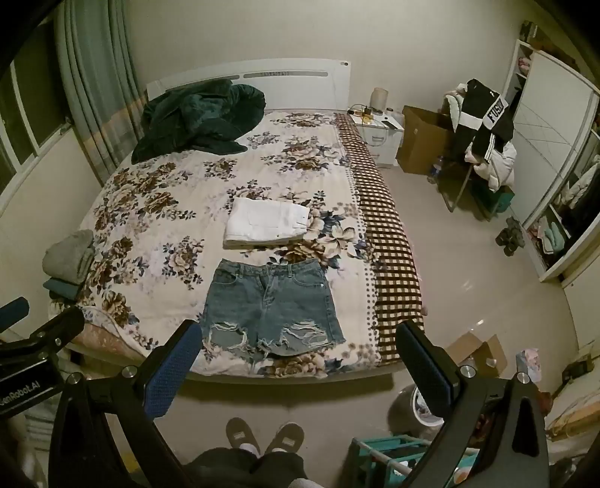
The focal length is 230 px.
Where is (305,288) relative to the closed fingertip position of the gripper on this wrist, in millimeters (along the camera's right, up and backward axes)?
(27, -99, -706)

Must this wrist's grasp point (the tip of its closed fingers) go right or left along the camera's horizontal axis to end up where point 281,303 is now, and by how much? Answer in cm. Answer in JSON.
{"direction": "left", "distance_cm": 6.3}

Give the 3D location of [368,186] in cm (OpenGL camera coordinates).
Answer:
(38.6, 35.4, -118.0)

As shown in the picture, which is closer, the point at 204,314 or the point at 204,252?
the point at 204,314

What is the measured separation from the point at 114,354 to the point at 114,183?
1.235m

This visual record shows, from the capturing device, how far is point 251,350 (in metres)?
0.726

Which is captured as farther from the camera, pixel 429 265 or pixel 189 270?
pixel 429 265

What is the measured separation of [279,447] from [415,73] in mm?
3104

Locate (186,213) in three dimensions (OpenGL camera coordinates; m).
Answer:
(-0.572, 0.192, -1.068)

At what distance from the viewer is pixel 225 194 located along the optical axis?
114.5cm

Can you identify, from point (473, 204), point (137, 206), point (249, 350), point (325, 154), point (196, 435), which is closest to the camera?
point (249, 350)

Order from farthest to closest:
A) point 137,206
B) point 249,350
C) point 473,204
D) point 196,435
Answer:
point 473,204 > point 137,206 > point 196,435 > point 249,350

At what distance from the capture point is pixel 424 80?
1.591m

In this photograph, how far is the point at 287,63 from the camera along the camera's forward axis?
5.197 feet

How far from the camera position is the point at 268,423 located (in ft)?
3.065

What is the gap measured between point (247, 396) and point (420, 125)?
253.4 centimetres

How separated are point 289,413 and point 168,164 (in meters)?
1.711

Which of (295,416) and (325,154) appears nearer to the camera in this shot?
(295,416)

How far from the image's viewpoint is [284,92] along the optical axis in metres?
1.792

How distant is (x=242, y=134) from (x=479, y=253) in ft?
7.318

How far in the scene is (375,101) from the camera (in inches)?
73.49

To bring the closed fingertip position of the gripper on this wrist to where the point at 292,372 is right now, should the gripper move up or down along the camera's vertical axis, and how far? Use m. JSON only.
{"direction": "down", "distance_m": 0.382}

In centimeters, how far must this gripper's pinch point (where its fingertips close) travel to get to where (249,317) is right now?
71.2

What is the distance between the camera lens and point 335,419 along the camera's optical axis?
94.8 centimetres

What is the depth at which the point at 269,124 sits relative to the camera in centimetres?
166.7

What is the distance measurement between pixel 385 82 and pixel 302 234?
196.5 centimetres

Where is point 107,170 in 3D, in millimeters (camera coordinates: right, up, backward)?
(-1681, 707, -1416)
